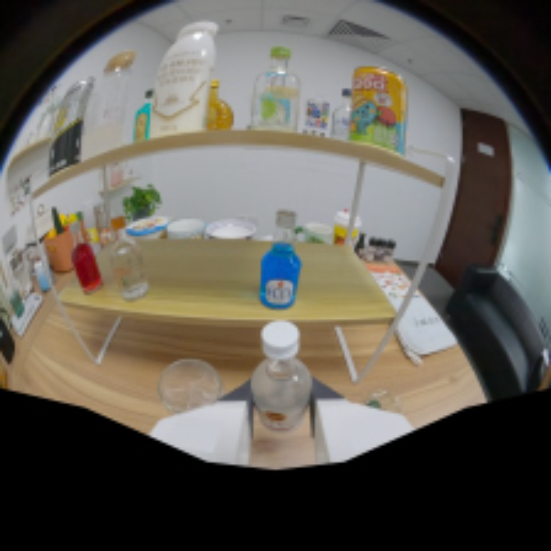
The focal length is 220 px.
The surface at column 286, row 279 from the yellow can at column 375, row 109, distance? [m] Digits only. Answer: 0.179
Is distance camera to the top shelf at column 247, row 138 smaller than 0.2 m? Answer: Yes.
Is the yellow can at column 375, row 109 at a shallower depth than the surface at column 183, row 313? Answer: Yes.
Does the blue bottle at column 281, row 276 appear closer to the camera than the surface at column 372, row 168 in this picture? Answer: Yes.
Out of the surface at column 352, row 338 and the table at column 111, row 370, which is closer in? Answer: table at column 111, row 370
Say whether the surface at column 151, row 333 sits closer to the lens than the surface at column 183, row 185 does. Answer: Yes.
